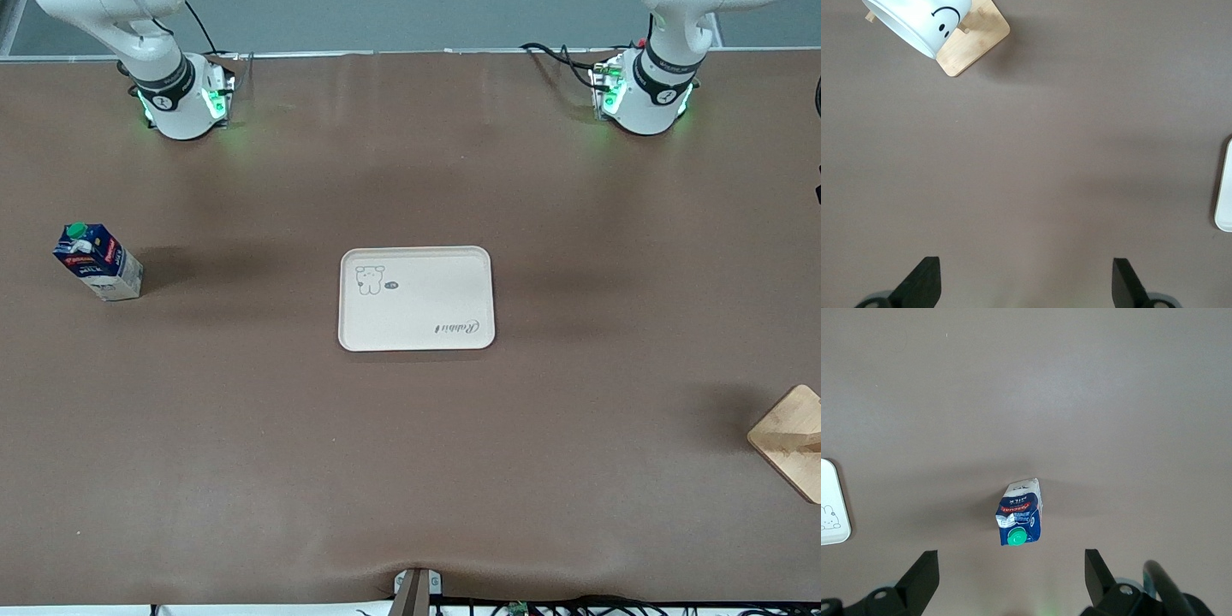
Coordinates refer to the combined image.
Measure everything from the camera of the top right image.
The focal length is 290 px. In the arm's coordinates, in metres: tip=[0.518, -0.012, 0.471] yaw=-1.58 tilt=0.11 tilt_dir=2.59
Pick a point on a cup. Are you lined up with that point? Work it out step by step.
Cup: at (923, 13)
Going straight down, the gripper lands at: (1053, 151)
Error right in the image ≈ -0.129 m
Error up in the image ≈ 0.197 m
Image right, in the arm's axes = (cos(yaw), sin(yaw)) = (cos(-1.58), sin(-1.58)) = (-0.009, -1.000)
Image up, in the arm's axes = (-sin(yaw), cos(yaw)) = (1.000, -0.009)
Move = error right × image right + error up × image up = -0.129 × (-0.009, -1.000) + 0.197 × (1.000, -0.009) = (0.198, 0.127) m
Target = tip + move = (0.518, -0.012) + (0.198, 0.127) = (0.716, 0.115) m
Distance to move = √(0.198² + 0.127²) = 0.235 m
Lined up (within 0.02 m)? 0.235 ≥ 0.02, so no
